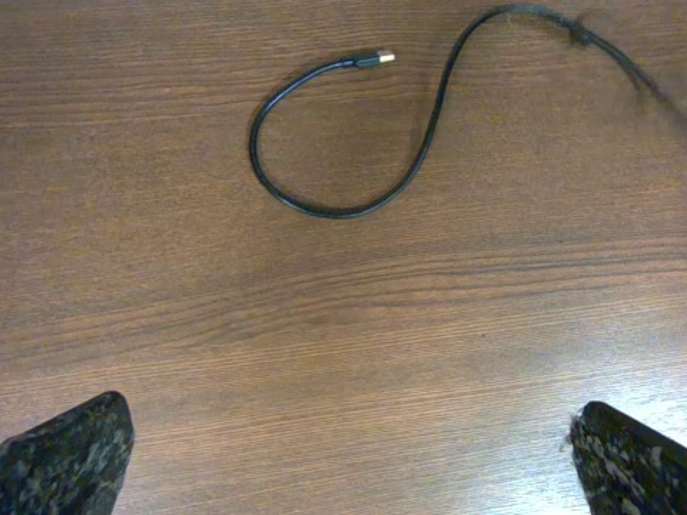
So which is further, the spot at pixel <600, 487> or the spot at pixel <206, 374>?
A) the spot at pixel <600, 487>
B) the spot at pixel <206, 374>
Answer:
B
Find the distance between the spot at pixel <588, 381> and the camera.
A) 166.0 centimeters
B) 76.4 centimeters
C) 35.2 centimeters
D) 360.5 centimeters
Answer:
C
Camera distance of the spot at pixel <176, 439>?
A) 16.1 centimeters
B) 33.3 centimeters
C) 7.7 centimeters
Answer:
B
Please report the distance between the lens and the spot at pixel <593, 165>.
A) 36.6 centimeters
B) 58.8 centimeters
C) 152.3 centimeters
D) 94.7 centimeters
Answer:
A
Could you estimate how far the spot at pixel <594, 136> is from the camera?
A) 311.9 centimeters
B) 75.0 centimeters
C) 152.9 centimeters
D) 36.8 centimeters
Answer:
D
